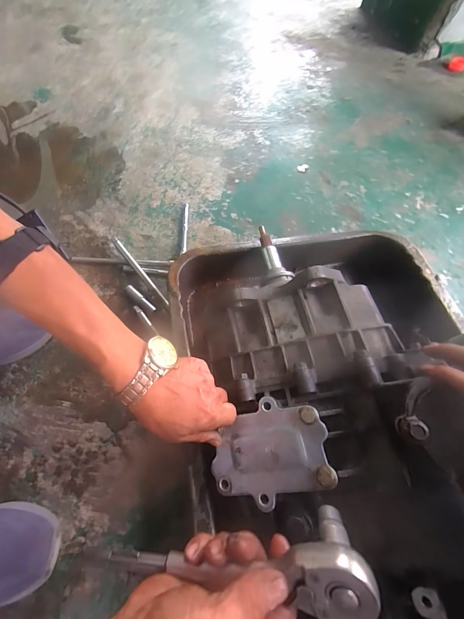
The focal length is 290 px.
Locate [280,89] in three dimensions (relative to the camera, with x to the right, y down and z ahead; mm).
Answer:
(156, -763, 936)

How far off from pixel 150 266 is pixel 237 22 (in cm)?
130.8

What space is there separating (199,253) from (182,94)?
0.764 m

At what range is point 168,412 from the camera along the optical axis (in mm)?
299

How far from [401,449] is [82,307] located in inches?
13.68

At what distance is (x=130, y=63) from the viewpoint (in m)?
0.943

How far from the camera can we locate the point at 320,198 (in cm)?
73.4

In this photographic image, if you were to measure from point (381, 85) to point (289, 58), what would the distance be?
357 mm

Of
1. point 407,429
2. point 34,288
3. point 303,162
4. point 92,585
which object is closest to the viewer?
point 34,288

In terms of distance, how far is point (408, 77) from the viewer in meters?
0.978

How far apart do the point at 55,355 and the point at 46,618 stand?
0.339m

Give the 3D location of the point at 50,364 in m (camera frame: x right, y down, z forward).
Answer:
(-0.337, 0.097, 0.498)

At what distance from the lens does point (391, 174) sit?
30.60 inches

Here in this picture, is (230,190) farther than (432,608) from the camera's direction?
Yes

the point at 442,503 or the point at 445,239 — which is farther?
the point at 445,239

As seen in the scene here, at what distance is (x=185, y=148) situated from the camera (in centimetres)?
77.9

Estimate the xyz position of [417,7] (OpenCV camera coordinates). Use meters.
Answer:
(0.689, -1.159, 1.083)

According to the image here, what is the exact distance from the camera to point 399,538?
323 mm

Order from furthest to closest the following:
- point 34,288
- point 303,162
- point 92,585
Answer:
point 303,162, point 92,585, point 34,288

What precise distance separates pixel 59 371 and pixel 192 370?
0.321 m

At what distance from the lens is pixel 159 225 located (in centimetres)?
65.8

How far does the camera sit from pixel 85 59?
3.130 feet

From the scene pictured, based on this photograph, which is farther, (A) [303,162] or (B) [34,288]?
(A) [303,162]
